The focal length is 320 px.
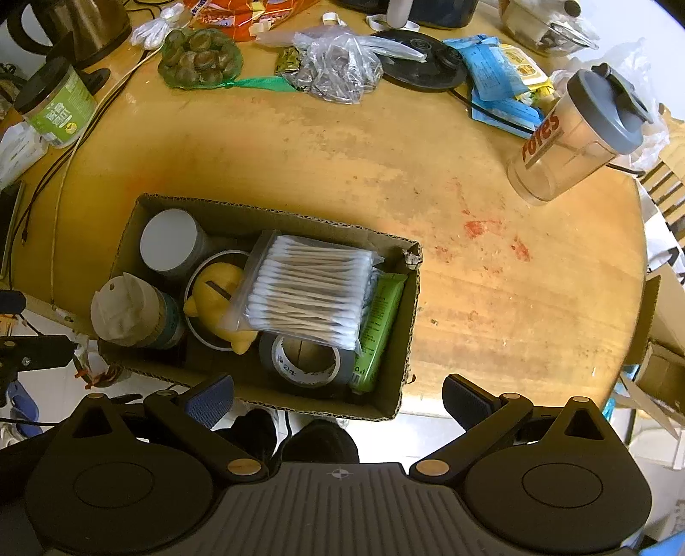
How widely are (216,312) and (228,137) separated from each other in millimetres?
218

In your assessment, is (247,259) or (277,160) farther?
(277,160)

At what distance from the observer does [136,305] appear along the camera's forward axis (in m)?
0.18

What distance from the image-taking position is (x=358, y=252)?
224 millimetres

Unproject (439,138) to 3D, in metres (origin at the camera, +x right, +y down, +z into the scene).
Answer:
(0.120, -0.192, 0.336)

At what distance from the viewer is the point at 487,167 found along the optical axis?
1.096 ft

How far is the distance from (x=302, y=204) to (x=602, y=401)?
439mm

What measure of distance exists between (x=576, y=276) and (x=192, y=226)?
1.378 ft

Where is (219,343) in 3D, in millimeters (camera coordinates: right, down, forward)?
(-95, 36, 243)

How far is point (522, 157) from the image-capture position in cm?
29.6

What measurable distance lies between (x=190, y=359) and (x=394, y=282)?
0.19 meters

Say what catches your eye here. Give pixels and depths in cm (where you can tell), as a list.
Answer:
- clear plastic bag (338, 69)
- whitish cap (126, 306): 17.7 cm
- green-labelled jar (58, 105)
- yellow toy (216, 295): 22.6 cm
- round wooden table (343, 150): 32.2 cm

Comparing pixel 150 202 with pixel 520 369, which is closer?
pixel 150 202

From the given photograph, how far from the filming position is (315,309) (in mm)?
200

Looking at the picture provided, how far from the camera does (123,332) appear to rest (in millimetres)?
173

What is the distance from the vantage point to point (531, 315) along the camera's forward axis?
0.30 meters

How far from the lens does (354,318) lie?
0.20 metres

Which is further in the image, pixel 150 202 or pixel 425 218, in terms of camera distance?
pixel 425 218
